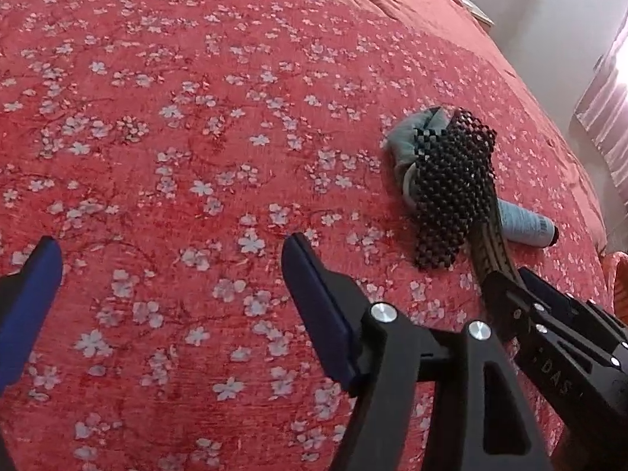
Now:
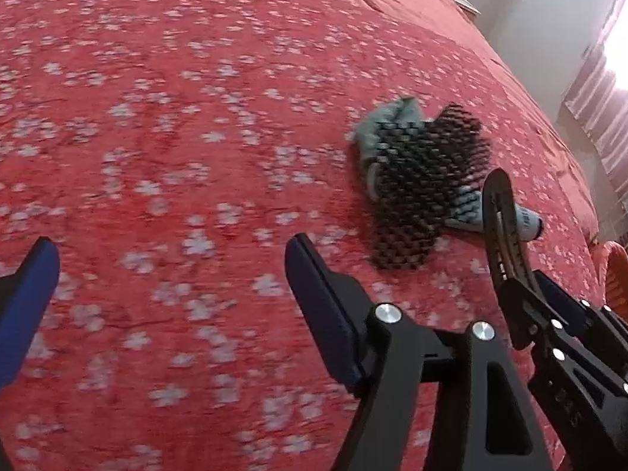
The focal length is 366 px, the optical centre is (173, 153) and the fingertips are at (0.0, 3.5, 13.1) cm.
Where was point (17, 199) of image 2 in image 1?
[71, 197]
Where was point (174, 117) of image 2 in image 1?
[221, 120]
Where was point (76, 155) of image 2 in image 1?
[128, 154]
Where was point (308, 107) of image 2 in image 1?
[344, 114]
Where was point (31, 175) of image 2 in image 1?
[83, 173]
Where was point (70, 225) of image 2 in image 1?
[126, 223]
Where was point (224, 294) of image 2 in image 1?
[276, 291]
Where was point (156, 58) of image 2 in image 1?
[200, 62]
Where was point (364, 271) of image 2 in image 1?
[400, 270]
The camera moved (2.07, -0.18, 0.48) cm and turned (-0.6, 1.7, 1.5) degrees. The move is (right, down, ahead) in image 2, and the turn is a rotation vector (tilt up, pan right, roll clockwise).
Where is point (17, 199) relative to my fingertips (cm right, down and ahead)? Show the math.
Match in image 1: (71, 197)
Lens distortion: too large to triangulate
Depth: about 15.8 cm
Right of the camera: about -7.3 cm
Down from the camera: about 2.2 cm
Offset = (right, down, depth) - fingertips = (-7.3, 2.2, 15.8) - (0.0, 3.5, 13.1) = (-7.3, -1.3, 2.7) cm
Would closing now pinch that exact spot? no
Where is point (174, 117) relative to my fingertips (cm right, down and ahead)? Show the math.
Match in image 1: (221, 120)
Lens distortion: small
With the camera's turn undone = (221, 120) rotated by (0.6, -1.7, -1.5) degrees = (209, 115)
Shift in x = 209 - 174 = 35 px
Pixels from centre = 209 - 173 = 36 px
Depth = (focal length * move right - pixels from centre * move ahead) / shift = (366 * 2.07 - 36 * 0.48) / 35 = (757.62 - 17.28) / 35 = 740.34 / 35 = 21.2 cm
Right of the camera = (x - centre x) * depth / focal length = (174 - 173) * 21.2 / 366 = 0.1 cm
Down from the camera = (y - centre y) * depth / focal length = (117 - 153) * 21.2 / 366 = -2.1 cm
Offset = (right, down, depth) - fingertips = (0.1, -2.1, 21.2) - (0.0, 3.5, 13.1) = (0.1, -5.6, 8.1) cm
Would closing now pinch that exact spot? no
